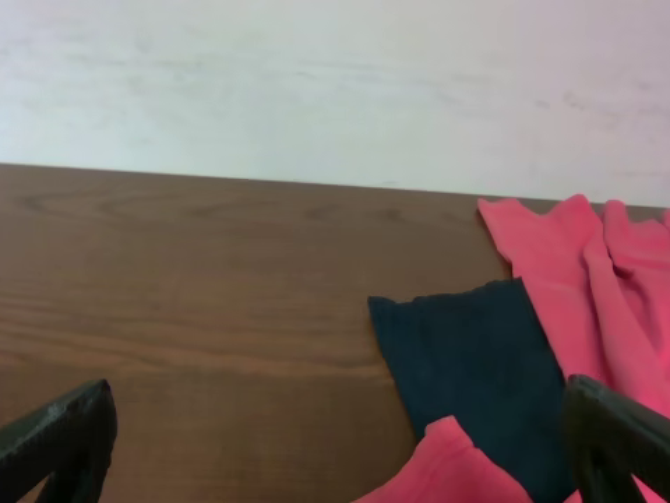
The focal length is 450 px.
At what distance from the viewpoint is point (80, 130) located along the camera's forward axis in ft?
1.88

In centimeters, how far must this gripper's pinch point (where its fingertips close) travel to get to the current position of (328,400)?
21.9

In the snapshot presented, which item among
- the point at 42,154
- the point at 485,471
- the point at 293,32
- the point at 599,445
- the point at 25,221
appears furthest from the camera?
the point at 42,154

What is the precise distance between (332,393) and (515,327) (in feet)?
0.55

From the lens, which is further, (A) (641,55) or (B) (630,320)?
(A) (641,55)

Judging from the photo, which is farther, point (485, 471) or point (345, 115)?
point (345, 115)

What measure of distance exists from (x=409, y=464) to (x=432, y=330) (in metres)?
0.13

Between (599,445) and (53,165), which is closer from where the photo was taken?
(599,445)

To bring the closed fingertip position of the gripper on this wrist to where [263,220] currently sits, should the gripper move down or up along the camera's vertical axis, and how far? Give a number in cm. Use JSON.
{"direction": "up", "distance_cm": 7.0}

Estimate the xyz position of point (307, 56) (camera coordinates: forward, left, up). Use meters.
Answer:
(0.529, 0.032, 0.228)

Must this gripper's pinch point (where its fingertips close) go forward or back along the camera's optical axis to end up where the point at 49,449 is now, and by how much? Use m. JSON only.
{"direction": "back", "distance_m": 0.021}

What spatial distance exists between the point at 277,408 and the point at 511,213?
15.82 inches

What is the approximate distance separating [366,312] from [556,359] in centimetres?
15.1

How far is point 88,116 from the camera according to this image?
56.3cm

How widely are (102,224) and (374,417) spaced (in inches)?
13.88

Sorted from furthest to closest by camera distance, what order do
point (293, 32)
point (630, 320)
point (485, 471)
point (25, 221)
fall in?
point (293, 32)
point (25, 221)
point (630, 320)
point (485, 471)

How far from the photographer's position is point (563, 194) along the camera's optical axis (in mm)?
624

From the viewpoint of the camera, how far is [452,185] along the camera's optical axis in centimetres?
61.5

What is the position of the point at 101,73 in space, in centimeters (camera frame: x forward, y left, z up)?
(53.7, 28.0, 21.3)

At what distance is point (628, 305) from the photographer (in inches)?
15.17

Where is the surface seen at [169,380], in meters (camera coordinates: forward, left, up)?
(0.306, 0.112, -0.087)

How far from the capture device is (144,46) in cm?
52.2

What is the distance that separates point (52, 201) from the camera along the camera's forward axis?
0.51 meters

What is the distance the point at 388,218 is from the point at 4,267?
38.8cm

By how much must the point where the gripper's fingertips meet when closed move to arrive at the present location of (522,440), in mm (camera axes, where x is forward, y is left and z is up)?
(185, -117, -83)

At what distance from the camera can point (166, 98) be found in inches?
21.72

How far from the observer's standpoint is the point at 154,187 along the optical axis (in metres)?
0.56
